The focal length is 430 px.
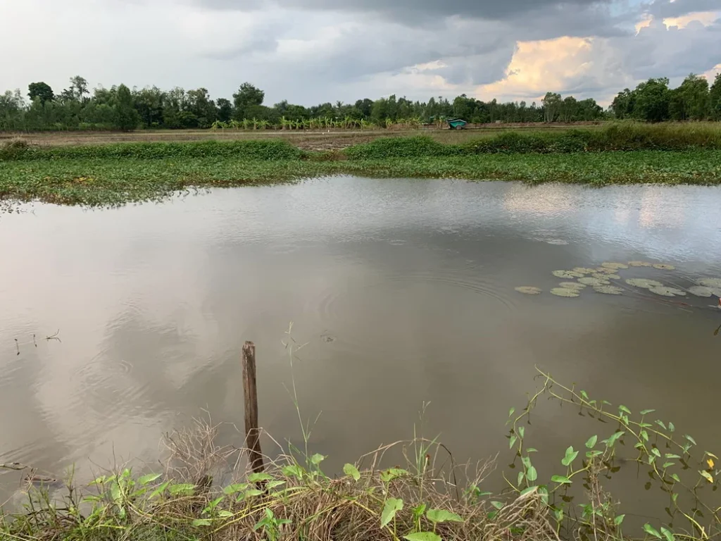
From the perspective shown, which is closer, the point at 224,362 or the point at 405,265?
the point at 224,362

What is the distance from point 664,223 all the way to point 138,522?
32.4ft

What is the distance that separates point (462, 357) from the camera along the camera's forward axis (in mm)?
4180

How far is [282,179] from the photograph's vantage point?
1507 cm

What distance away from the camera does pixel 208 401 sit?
3.61 metres

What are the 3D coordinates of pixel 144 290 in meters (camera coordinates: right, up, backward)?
(-2.83, -0.26, -5.69)

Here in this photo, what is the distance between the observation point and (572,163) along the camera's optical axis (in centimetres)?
1630

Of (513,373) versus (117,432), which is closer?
(117,432)

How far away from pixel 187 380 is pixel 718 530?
12.5ft

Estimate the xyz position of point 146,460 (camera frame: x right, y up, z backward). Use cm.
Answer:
(-148, -131, -299)

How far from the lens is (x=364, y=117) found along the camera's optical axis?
45.7m

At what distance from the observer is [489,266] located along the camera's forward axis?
6477 mm

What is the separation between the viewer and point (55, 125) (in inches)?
1412

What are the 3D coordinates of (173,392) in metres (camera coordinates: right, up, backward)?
(-1.60, -1.04, -3.71)

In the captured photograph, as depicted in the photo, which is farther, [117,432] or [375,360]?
[375,360]

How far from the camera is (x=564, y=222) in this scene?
8.81 metres

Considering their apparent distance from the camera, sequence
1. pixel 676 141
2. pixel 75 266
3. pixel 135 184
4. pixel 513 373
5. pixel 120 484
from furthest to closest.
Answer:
pixel 676 141 → pixel 135 184 → pixel 75 266 → pixel 513 373 → pixel 120 484

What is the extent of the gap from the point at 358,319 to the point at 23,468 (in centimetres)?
312

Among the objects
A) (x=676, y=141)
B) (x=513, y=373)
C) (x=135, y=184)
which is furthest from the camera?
(x=676, y=141)

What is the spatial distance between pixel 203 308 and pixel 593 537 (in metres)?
4.35

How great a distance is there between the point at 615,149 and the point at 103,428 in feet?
75.2

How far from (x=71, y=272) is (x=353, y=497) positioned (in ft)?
20.0

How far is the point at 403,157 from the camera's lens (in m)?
20.0
